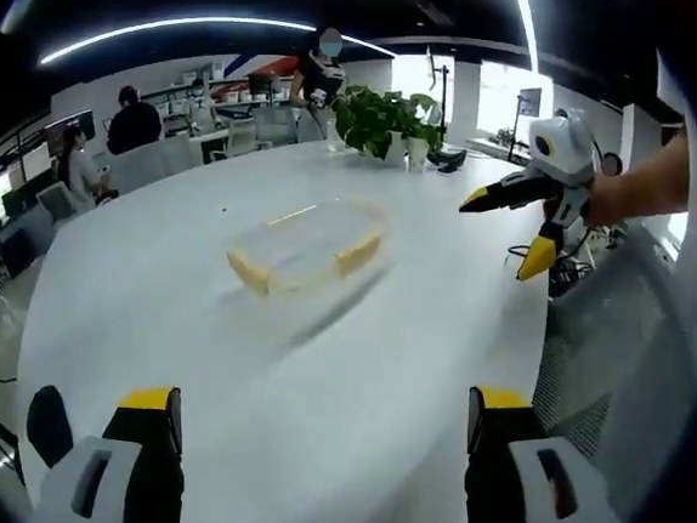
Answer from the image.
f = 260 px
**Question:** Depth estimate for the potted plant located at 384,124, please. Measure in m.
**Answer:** 0.723

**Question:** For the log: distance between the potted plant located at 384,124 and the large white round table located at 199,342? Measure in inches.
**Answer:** 30.2

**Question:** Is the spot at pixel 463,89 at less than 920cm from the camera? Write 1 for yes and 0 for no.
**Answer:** 1

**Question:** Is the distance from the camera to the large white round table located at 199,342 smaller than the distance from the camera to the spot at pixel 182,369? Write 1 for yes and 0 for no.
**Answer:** 0

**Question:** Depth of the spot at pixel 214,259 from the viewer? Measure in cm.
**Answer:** 34.5

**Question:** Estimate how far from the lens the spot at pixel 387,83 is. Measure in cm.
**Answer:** 487.7

